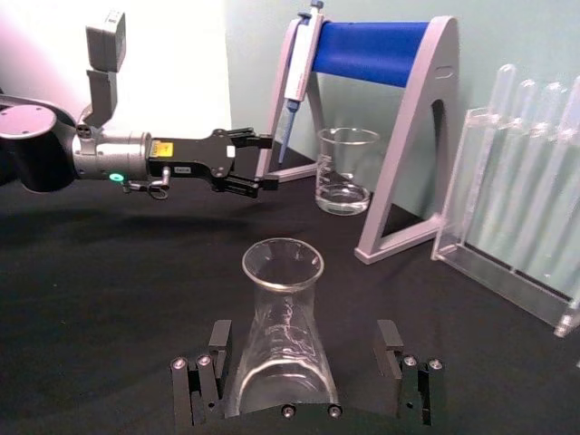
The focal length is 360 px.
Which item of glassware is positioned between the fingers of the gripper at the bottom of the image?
The conical flask.
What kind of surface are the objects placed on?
The objects are placed on a flat black surface.
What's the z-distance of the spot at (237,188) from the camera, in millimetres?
408mm
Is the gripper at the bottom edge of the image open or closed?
It is open.
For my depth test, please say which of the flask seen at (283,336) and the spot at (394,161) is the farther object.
the spot at (394,161)
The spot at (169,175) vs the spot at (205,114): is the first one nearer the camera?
yes
